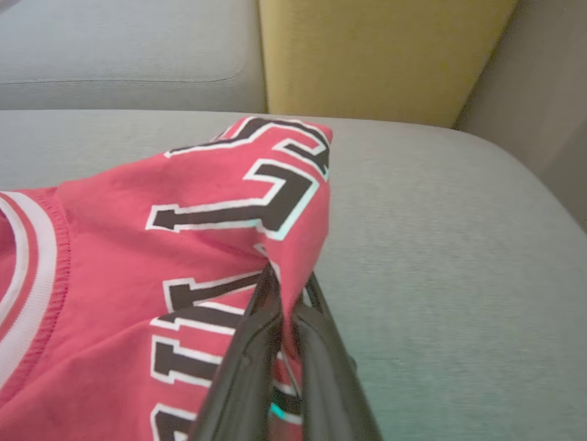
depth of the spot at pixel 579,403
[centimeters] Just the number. 16.1
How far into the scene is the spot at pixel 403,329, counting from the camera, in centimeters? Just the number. 18.0
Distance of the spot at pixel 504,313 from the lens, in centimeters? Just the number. 19.7
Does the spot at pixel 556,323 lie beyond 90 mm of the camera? yep
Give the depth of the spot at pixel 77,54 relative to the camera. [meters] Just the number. 0.474
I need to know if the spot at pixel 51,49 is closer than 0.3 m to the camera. nope
